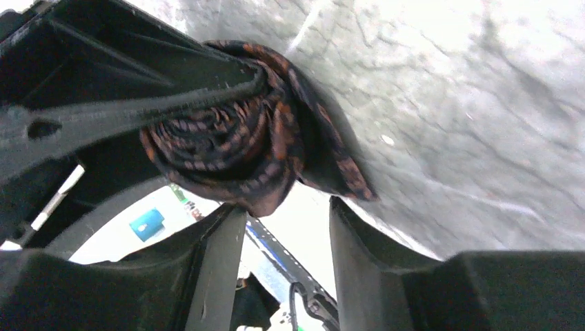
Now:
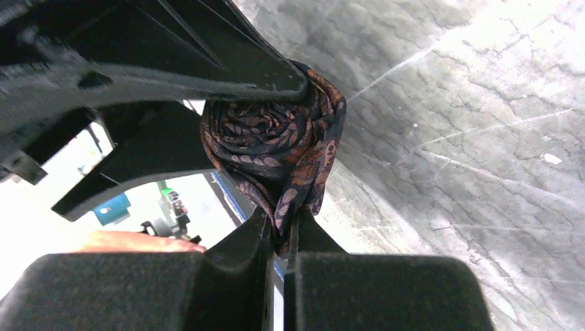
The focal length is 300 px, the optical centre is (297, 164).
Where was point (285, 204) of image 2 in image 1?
moved
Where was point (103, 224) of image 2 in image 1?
[143, 240]
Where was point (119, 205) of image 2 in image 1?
[153, 220]
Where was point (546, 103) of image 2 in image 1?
[364, 94]
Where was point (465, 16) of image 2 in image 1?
[290, 28]
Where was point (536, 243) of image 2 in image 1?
[410, 212]
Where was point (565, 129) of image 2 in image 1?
[384, 114]
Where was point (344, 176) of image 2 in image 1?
hidden
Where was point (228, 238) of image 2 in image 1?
on the gripper
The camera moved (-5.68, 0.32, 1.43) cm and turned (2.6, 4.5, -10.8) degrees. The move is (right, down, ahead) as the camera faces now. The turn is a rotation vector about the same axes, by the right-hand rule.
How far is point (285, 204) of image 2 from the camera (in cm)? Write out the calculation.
Same point in image 1: it moved, so can't triangulate
Depth ≈ 11.3 cm
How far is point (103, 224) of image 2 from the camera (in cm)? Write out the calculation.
Same point in image 1: (143, 240)
Lens distortion: small
Corrected for the turn = (143, 240) rotated by (-2.6, -4.5, 10.8) degrees = (96, 224)
Shift in x = 96 - 103 = -7 px, too small to triangulate
Depth ≈ 248.0 cm
